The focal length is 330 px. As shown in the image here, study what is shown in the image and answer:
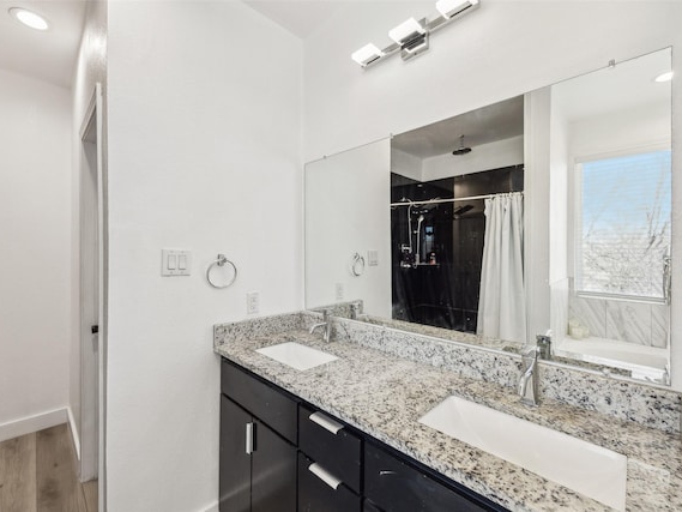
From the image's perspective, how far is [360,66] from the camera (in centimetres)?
172

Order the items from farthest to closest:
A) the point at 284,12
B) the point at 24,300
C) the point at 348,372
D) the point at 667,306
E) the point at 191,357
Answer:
the point at 24,300
the point at 284,12
the point at 191,357
the point at 348,372
the point at 667,306

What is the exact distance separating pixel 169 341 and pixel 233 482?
2.33ft

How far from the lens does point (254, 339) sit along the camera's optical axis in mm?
1712

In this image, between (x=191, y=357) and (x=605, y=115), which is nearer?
(x=605, y=115)

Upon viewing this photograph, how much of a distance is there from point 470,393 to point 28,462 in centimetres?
274

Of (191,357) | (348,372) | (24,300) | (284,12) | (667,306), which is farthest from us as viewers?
(24,300)

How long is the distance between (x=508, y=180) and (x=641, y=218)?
41 cm

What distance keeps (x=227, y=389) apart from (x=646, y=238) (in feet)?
5.51

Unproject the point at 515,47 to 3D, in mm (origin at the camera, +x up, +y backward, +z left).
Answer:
(748, -1211, -625)

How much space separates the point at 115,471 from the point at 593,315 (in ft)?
6.14

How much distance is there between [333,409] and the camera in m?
1.00

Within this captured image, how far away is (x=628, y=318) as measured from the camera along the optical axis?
1.02m

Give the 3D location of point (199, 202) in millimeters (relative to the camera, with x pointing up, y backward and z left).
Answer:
(259, -1566, 683)

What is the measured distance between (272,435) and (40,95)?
3.04m

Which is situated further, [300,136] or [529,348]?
[300,136]

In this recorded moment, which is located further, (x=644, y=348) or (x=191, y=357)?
(x=191, y=357)

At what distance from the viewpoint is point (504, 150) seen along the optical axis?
1.27 m

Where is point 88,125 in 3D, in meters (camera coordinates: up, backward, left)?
(0.69, -1.70, 1.34)

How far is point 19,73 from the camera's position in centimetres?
234

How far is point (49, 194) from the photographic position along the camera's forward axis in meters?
2.47

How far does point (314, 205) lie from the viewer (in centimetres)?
200

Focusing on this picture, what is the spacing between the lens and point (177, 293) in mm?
1491
